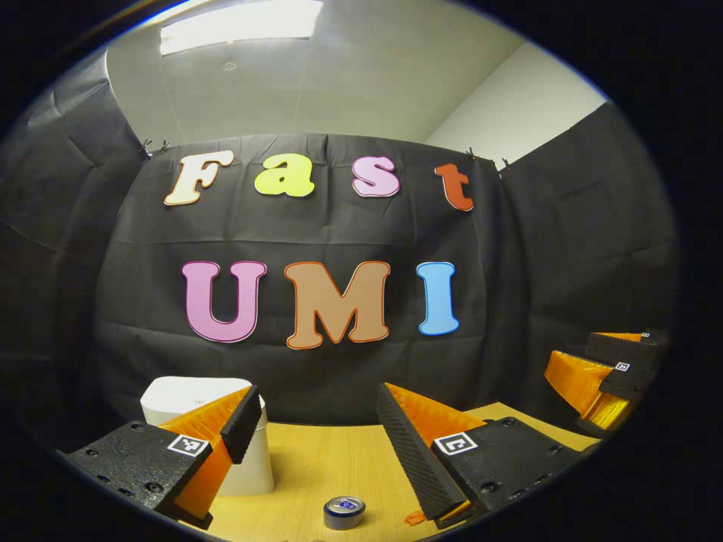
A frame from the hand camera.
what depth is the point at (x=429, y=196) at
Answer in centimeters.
Maybe 80.0 centimeters.
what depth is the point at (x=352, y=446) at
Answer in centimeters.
Maybe 50.0 centimeters.
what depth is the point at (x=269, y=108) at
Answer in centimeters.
Maybe 152.5 centimeters.
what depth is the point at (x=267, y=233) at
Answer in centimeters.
Maybe 70.9 centimeters.
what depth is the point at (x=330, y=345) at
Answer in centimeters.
Maybe 67.8 centimeters.
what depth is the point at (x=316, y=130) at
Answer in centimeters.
Maybe 187.9 centimeters.
